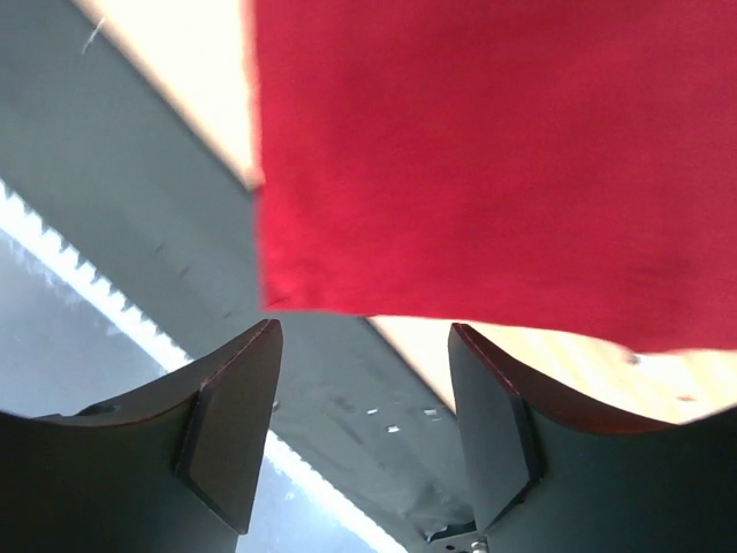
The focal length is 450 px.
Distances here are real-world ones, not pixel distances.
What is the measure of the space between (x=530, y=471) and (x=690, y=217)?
0.14 m

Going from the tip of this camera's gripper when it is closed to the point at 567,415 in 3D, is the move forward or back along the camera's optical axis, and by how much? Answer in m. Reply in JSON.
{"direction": "back", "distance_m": 0.078}

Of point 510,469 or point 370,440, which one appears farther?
point 370,440

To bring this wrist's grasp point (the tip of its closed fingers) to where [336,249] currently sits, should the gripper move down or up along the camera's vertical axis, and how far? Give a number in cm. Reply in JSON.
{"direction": "up", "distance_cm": 3.0}

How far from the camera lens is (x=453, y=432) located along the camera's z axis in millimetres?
251

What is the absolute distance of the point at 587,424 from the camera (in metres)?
0.06

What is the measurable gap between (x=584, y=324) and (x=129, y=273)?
0.728 feet

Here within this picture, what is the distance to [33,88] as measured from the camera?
18.6 cm

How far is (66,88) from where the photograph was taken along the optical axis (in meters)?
0.18

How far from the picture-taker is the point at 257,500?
0.33m

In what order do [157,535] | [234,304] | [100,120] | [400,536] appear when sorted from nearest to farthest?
[157,535] → [100,120] → [234,304] → [400,536]

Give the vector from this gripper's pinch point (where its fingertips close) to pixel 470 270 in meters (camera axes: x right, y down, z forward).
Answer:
(0.046, -0.020, 0.043)

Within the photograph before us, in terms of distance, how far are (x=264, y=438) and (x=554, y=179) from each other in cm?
13.2

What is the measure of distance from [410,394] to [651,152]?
0.16 meters

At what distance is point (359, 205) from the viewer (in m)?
0.19

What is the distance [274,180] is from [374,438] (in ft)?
0.53

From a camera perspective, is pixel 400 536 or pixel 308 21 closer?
pixel 308 21

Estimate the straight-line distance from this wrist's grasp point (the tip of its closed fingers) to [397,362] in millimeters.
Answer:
87

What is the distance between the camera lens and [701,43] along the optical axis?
0.13 m

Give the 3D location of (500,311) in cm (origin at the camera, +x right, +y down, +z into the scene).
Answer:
(5.8, 1.6, 20.2)

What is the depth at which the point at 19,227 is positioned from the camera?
229 millimetres

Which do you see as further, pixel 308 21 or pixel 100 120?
pixel 100 120

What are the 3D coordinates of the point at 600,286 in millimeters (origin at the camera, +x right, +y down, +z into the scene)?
(95, 4, 185)

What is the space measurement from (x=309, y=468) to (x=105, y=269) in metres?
0.17

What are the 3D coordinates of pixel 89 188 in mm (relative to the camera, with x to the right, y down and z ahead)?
(-130, -41, 207)

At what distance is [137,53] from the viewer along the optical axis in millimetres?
172

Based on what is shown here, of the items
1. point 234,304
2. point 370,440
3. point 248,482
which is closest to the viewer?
point 248,482
